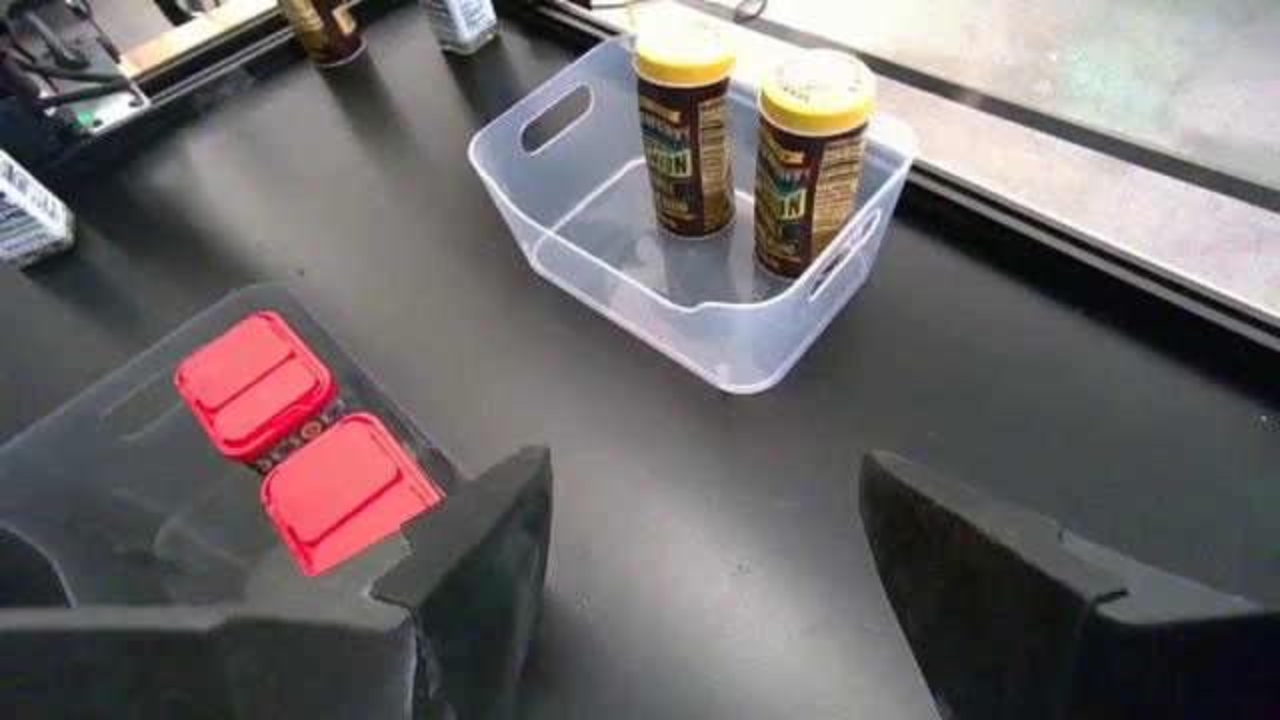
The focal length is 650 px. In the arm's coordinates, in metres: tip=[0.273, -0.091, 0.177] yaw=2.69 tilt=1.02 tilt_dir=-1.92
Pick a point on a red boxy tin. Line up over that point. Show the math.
Red boxy tin: at (349, 489)
Going straight down, the gripper lands at: (743, 691)
Gap right in the image: about -0.129 m
Gap up in the image: about 0.049 m
Image right, in the arm's axes = (cos(yaw), sin(yaw)) = (cos(2.69), sin(2.69)) = (-0.900, 0.436)
Image up, in the arm's axes = (-sin(yaw), cos(yaw)) = (-0.436, -0.900)
Move = gap right * image right + gap up * image up = -0.129 * (-0.900, 0.436) + 0.049 * (-0.436, -0.900) = (0.095, -0.100) m
Target = tip + move = (0.273, -0.091) + (0.095, -0.100) = (0.368, -0.191) m
Length of the move = sqrt(0.095^2 + (-0.100)^2) = 0.138 m
Already lined up (within 0.02 m)? 0.138 >= 0.02, so no
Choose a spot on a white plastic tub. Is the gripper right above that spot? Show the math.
White plastic tub: at (731, 321)
Going straight down, the gripper lands at: (743, 691)
Gap right in the image: about 0.008 m
Gap up in the image: about 0.125 m
Image right, in the arm's axes = (cos(yaw), sin(yaw)) = (cos(2.69), sin(2.69)) = (-0.900, 0.436)
Image up, in the arm's axes = (-sin(yaw), cos(yaw)) = (-0.436, -0.900)
Move = gap right * image right + gap up * image up = 0.008 * (-0.900, 0.436) + 0.125 * (-0.436, -0.900) = (-0.062, -0.109) m
Target = tip + move = (0.273, -0.091) + (-0.062, -0.109) = (0.211, -0.200) m
Length of the move = sqrt((-0.062)^2 + (-0.109)^2) = 0.125 m
Lined up (within 0.02 m)? 0.125 >= 0.02, so no
